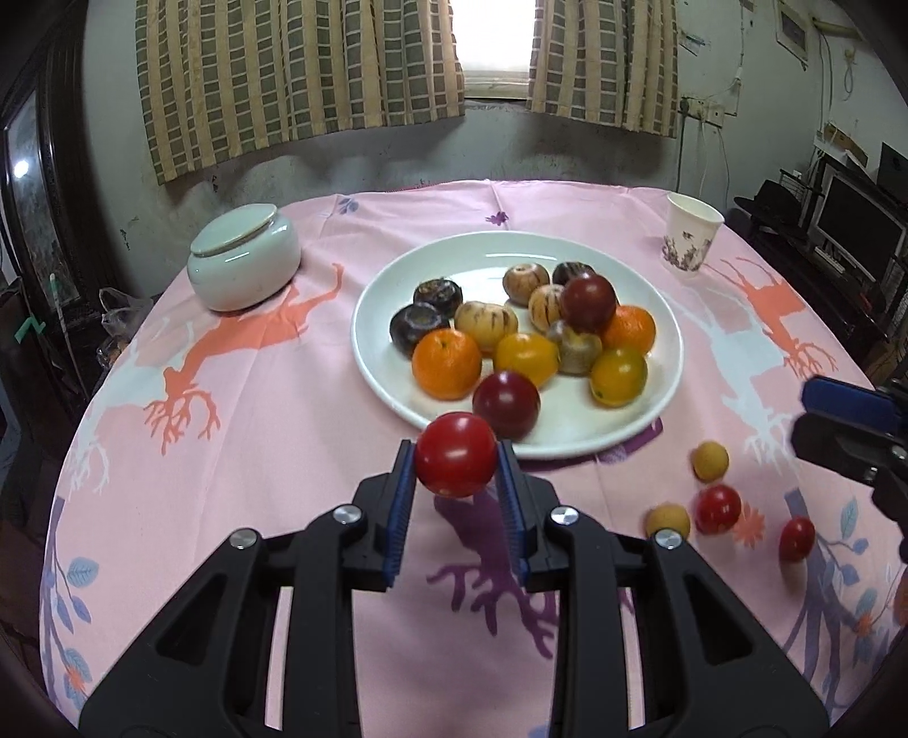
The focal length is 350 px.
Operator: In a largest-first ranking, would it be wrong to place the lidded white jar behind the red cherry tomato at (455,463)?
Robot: Yes.
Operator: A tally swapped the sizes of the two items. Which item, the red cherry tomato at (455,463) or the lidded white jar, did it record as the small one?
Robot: The lidded white jar.
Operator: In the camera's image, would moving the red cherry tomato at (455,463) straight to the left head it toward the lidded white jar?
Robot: Yes.
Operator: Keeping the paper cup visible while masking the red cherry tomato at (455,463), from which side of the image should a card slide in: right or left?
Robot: Left.
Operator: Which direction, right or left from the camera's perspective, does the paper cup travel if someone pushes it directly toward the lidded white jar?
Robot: Left.
